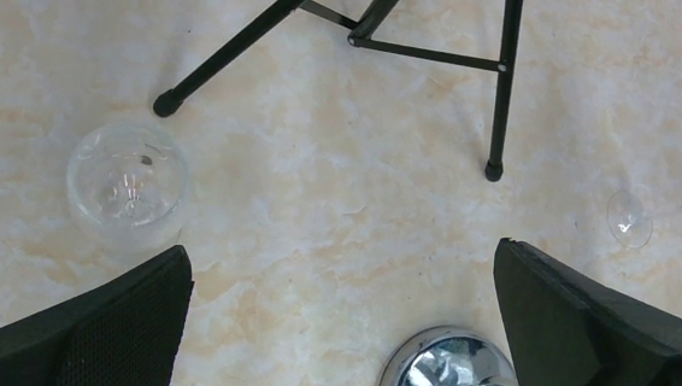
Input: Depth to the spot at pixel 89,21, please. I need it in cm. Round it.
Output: 45 cm
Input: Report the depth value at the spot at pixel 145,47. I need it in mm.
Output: 466 mm
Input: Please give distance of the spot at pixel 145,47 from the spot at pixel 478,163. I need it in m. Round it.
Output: 0.35 m
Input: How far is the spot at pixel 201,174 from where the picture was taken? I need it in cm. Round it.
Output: 46 cm
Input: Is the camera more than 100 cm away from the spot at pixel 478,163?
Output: No
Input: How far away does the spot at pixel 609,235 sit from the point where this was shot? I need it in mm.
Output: 597 mm
